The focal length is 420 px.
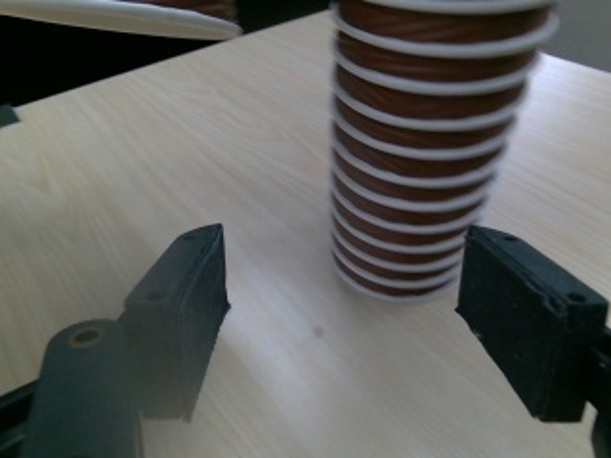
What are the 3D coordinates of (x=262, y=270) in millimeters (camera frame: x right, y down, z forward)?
(-27, 26, 264)

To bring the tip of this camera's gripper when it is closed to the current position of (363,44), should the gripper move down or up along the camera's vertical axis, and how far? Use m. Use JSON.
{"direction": "up", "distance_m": 0.077}

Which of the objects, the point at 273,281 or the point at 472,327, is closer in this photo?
the point at 472,327

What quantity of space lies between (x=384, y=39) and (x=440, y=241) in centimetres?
10.4

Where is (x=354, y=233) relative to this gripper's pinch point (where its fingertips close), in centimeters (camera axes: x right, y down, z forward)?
(1.7, -0.4, 11.1)

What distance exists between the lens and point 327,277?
258 millimetres

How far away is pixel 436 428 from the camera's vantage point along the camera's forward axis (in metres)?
0.19

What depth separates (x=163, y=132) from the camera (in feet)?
1.27

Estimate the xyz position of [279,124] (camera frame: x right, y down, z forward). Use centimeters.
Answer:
(-2.4, -9.8, 38.9)

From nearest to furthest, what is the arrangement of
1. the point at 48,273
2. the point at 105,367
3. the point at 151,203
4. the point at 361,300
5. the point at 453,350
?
the point at 105,367, the point at 453,350, the point at 361,300, the point at 48,273, the point at 151,203

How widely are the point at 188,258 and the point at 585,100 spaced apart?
461mm

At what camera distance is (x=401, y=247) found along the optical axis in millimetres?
212

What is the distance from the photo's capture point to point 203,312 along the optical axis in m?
0.08

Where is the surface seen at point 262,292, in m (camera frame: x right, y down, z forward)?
(-0.026, 0.039, 0.251)

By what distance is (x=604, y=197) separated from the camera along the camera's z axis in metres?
0.30

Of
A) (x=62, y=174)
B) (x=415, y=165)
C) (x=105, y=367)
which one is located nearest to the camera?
(x=105, y=367)

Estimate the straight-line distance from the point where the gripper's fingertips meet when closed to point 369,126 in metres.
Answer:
0.08

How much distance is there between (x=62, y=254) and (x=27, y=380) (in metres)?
0.09

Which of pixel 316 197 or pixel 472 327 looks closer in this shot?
pixel 472 327

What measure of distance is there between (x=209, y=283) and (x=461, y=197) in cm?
14.3

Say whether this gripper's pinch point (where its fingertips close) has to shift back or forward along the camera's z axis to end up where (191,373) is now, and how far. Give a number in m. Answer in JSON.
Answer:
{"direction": "back", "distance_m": 0.036}

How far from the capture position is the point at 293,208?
0.998ft

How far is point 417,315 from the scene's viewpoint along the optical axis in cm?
23.6

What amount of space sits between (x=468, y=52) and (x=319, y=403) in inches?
6.53

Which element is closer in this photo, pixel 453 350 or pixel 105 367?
pixel 105 367

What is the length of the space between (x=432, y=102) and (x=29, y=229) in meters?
0.29

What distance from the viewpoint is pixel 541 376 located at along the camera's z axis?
75 millimetres
